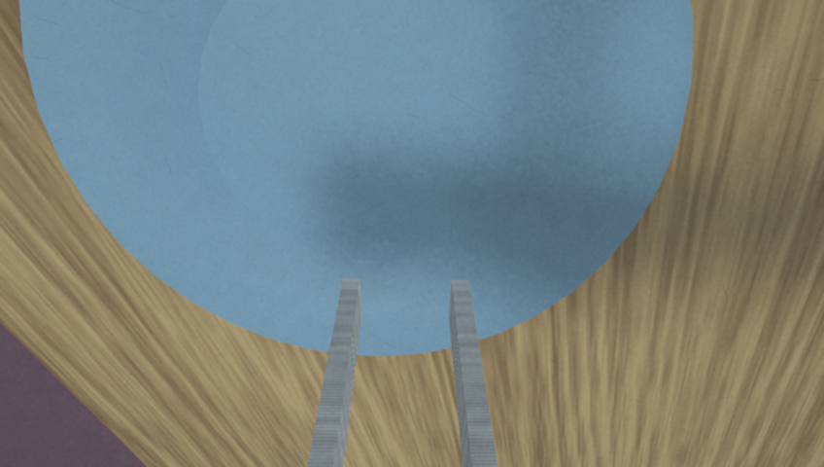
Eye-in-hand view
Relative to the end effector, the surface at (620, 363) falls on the right.
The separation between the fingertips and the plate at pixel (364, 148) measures 6.7 cm.
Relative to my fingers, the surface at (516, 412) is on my right.
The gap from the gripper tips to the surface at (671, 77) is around 10.6 cm.
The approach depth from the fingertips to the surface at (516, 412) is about 6.8 cm.
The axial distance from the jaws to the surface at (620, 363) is 6.7 cm.
